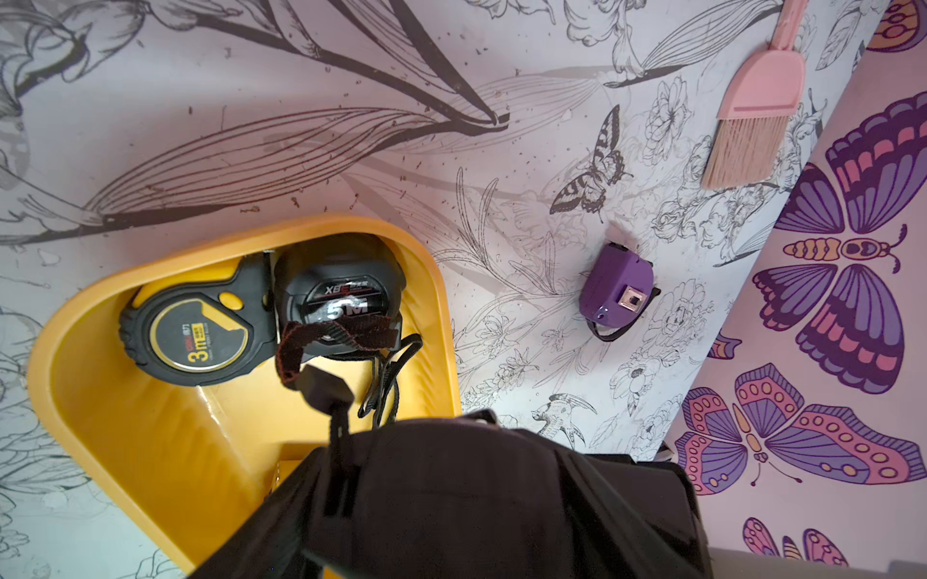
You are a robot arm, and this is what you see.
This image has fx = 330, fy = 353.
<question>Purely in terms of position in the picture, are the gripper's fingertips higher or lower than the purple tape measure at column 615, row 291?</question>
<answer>lower</answer>
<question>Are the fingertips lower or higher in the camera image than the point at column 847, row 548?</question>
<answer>higher</answer>
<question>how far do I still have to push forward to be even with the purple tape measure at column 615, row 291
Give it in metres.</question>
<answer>0.20</answer>
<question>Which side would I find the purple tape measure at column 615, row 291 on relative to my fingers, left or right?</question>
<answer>right</answer>
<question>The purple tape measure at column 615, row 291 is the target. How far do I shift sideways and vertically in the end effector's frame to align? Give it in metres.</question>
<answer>0.15 to the right and 0.05 down</answer>
